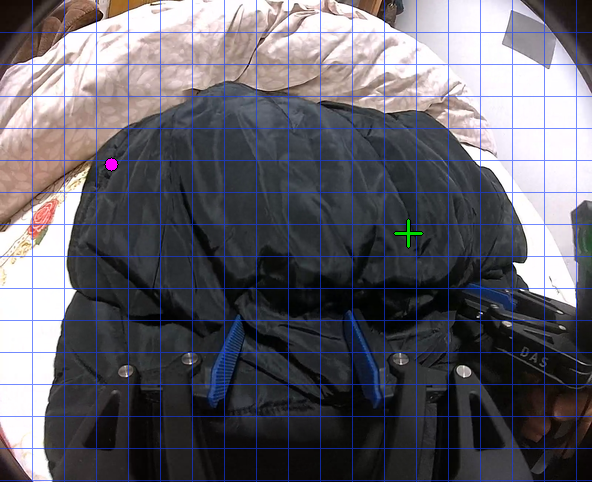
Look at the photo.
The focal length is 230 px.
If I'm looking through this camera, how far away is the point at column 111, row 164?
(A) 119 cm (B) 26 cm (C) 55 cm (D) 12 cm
(D)
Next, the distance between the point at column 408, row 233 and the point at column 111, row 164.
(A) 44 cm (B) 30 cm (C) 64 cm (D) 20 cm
(D)
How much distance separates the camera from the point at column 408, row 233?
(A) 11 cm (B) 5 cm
(A)
